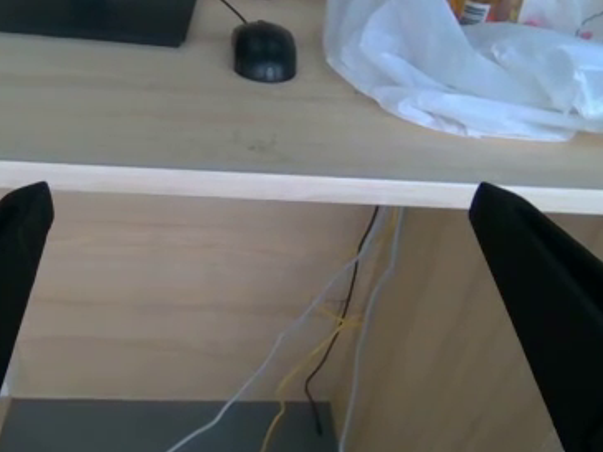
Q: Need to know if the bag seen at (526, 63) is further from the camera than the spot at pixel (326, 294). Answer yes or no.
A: no
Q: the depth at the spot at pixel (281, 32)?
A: 429 millimetres
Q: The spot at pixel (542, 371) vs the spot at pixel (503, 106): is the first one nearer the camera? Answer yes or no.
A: yes
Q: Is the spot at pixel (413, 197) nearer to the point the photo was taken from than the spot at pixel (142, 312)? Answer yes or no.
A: yes
